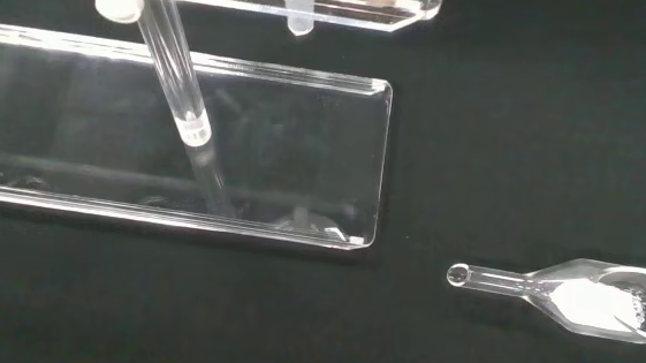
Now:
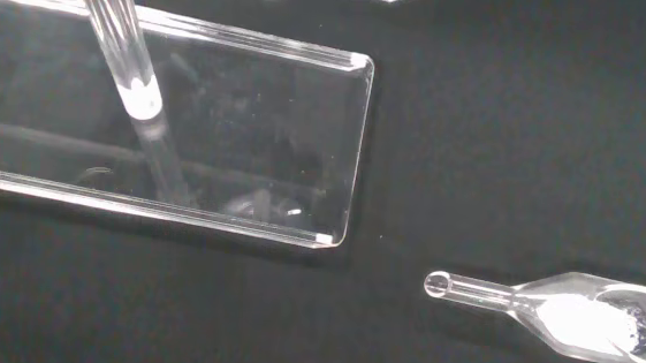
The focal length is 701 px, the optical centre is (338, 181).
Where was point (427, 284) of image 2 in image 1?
[449, 275]
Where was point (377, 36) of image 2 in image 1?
[393, 63]
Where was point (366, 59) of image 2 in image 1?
[385, 83]
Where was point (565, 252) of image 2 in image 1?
[573, 243]
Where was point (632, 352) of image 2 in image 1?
[639, 327]
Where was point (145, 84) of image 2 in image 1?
[197, 116]
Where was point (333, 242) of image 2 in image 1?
[364, 243]
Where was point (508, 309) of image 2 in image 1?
[522, 294]
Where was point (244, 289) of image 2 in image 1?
[289, 287]
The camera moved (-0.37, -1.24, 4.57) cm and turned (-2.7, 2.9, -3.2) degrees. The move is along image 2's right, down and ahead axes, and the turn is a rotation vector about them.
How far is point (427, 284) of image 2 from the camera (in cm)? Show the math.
Same point in image 1: (449, 275)
Lens distortion: small
Without the rotation = (449, 275) rotated by (2.7, -2.9, 3.2) degrees = (408, 246)
Shift in y = 246 − 284 = -38 px
Pixels from centre = 246 − 181 = 65 px
Depth = (focal length × move down − pixels from centre × move ahead) ÷ shift = (701 × (-1.24) − 65 × 4.57) ÷ (-38) = (-869.24 − 297.05) ÷ (-38) = -1166.29 ÷ (-38) = 30.7 cm
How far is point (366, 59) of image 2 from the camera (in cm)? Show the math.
Same point in image 1: (385, 83)
Lens distortion: small
Without the rotation = (385, 83) rotated by (2.7, -2.9, 3.2) degrees = (356, 51)
Shift in x = 356 − 366 = -10 px
Pixels from centre = 356 − 338 = 18 px
Depth = (focal length × move right − pixels from centre × move ahead) ÷ shift = (701 × (-0.37) − 18 × 4.57) ÷ (-10) = (-259.37 − 82.26) ÷ (-10) = -341.63 ÷ (-10) = 34.2 cm
